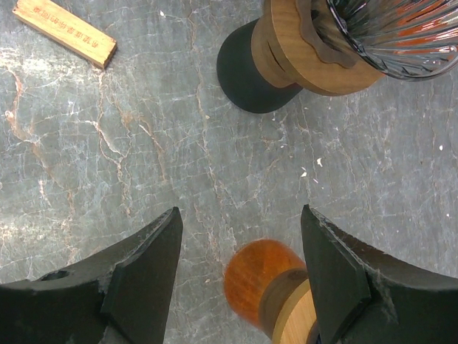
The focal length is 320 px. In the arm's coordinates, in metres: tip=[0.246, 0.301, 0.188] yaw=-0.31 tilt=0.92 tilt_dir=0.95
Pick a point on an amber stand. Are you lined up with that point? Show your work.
Amber stand: at (266, 282)
Going straight down, the gripper lands at: (174, 189)
Offset right in the image ≈ 0.067 m
Offset up in the image ≈ -0.078 m
Image right, in the arm's axes = (cos(yaw), sin(yaw)) = (cos(-0.31), sin(-0.31)) = (0.952, -0.305)
Image up, in the arm's axes = (-sin(yaw), cos(yaw)) = (0.305, 0.952)
Move = offset right · image right + offset up · image up = 0.067 · (0.952, -0.305) + (-0.078) · (0.305, 0.952) = (0.040, -0.095) m
New position = tip + move = (0.246, 0.301) + (0.040, -0.095) = (0.286, 0.206) m
Distance to move = √(0.040² + (-0.095)²) = 0.103 m
Lined up (within 0.02 m)? 0.103 ≥ 0.02, so no
